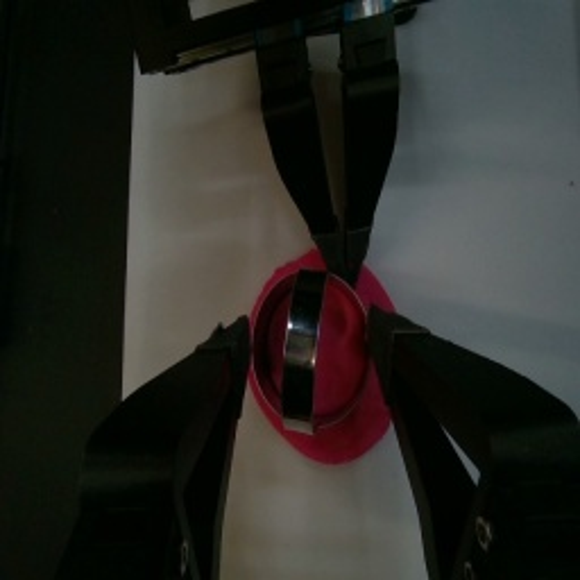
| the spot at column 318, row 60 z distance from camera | 21.2 cm. |
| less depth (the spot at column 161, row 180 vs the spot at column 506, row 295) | The spot at column 506, row 295. |
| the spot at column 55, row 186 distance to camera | 22.7 cm. |
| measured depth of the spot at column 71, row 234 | 22.3 cm. |
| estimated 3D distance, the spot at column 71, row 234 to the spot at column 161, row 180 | 6.5 cm. |
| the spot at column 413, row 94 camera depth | 20.4 cm. |
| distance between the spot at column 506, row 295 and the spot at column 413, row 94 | 9.9 cm. |
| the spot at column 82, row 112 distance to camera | 23.0 cm. |
